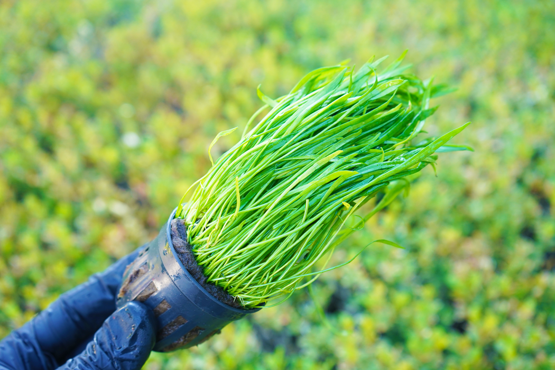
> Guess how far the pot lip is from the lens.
Maybe 0.22 m.
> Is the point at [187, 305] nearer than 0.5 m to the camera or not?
Yes.
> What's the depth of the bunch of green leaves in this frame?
I'd estimate 0.22 m.
